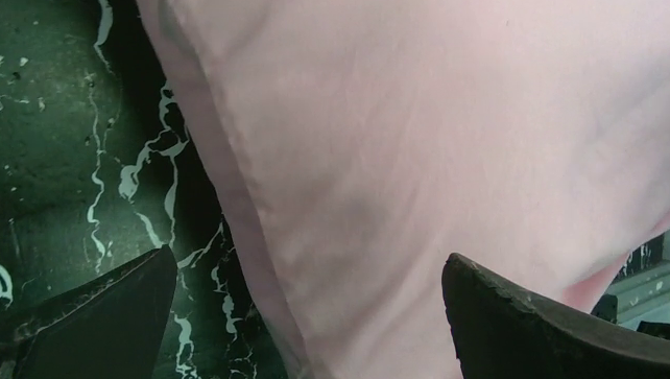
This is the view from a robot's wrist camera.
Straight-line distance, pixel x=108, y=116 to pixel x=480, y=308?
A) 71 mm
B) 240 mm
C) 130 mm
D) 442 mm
B)
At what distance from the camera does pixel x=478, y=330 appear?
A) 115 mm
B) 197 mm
A)
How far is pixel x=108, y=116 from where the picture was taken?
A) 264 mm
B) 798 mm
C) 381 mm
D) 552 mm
A)
